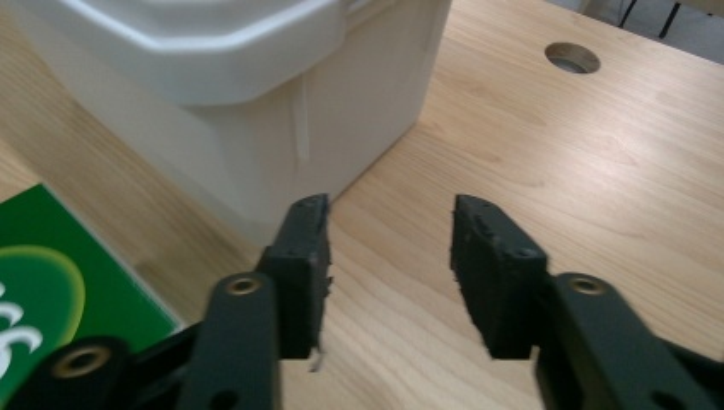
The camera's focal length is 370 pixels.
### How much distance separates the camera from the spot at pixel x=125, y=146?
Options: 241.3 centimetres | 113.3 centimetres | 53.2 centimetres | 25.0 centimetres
25.0 centimetres

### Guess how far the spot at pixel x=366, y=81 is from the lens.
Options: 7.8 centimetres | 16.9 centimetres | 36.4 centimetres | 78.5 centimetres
16.9 centimetres

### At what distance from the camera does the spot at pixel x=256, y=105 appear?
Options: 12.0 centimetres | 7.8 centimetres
12.0 centimetres

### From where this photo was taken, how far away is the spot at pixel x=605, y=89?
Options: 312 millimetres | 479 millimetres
312 millimetres

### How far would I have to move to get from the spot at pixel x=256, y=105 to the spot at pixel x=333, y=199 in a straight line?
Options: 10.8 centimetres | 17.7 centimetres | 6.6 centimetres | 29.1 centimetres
10.8 centimetres

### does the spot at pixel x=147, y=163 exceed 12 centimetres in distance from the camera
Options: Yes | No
Yes

